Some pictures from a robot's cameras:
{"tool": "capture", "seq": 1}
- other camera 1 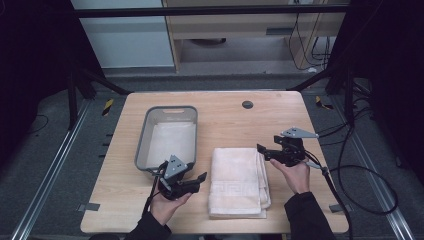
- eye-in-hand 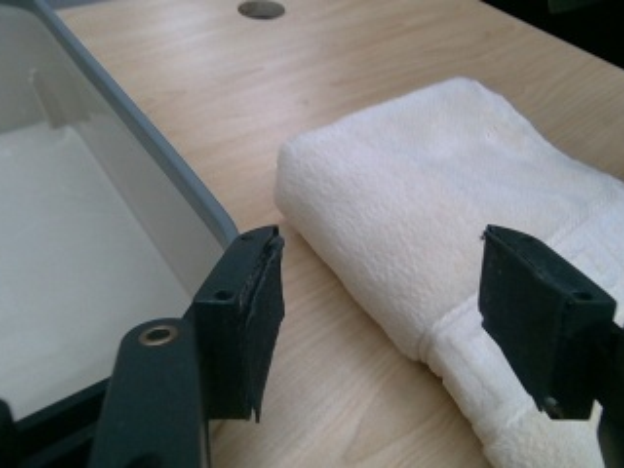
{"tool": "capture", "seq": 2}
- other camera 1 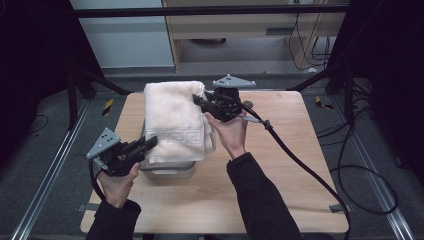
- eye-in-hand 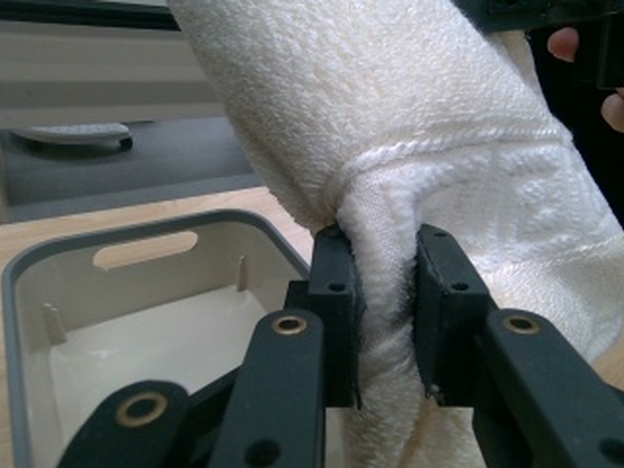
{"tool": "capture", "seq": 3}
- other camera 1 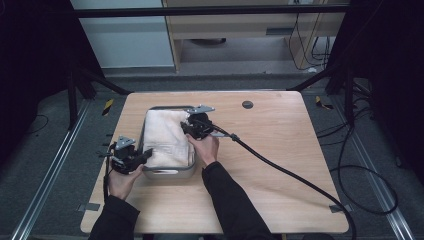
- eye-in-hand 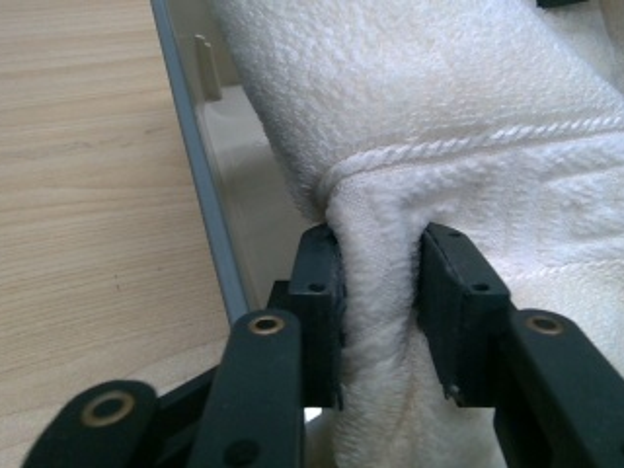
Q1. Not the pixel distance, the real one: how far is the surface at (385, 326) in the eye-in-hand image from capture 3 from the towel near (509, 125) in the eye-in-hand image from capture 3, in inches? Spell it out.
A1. three inches

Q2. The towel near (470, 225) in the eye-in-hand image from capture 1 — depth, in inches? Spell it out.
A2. seven inches

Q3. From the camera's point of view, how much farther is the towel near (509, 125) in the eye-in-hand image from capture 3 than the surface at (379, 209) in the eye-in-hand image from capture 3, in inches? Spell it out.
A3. one inch

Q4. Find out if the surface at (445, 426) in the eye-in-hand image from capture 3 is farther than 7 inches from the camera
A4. no

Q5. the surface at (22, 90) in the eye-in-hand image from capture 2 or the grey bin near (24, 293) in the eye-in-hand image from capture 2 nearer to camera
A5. the grey bin near (24, 293) in the eye-in-hand image from capture 2

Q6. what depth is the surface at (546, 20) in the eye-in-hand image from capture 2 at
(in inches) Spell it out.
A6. seven inches

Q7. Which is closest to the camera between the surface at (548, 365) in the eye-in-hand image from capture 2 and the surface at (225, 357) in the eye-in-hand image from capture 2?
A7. the surface at (548, 365) in the eye-in-hand image from capture 2

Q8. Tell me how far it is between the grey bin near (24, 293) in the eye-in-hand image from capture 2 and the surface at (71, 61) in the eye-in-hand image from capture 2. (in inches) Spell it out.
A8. forty-six inches

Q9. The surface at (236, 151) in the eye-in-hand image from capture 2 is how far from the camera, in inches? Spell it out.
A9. eighty inches

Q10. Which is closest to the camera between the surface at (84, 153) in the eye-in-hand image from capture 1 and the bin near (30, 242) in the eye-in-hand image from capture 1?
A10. the bin near (30, 242) in the eye-in-hand image from capture 1

